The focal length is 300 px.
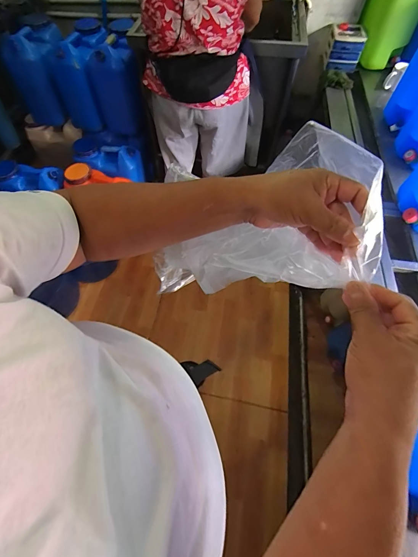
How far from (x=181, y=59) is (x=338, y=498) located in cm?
103.9

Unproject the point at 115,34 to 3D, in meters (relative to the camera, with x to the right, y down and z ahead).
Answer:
(-0.379, -0.989, 0.979)

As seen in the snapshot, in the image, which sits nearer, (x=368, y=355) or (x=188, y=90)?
(x=368, y=355)

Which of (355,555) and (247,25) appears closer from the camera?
(355,555)

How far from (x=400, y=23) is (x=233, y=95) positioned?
0.815m

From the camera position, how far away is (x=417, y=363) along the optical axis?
0.851 feet

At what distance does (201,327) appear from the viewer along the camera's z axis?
136.4 cm

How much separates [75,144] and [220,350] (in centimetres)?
114.6

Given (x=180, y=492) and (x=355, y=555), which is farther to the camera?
(x=180, y=492)

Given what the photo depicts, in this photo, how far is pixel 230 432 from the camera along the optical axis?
1219mm

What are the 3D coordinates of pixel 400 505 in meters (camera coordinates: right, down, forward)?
(0.127, 0.142, 0.247)

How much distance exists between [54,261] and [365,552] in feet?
1.082

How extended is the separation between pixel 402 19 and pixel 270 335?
1.422 m

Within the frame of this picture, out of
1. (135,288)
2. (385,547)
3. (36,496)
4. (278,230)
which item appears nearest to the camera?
(36,496)

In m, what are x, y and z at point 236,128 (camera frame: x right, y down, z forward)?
(0.109, -0.611, 1.074)

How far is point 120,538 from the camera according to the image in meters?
0.245

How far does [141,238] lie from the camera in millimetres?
337

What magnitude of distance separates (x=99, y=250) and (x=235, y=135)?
97.2 centimetres

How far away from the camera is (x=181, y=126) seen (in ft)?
3.310

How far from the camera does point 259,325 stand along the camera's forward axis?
4.534 ft

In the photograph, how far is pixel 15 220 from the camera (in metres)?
0.250

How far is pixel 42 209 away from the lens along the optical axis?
0.923 ft

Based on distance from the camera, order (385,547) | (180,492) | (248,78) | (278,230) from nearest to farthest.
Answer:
1. (385,547)
2. (180,492)
3. (278,230)
4. (248,78)
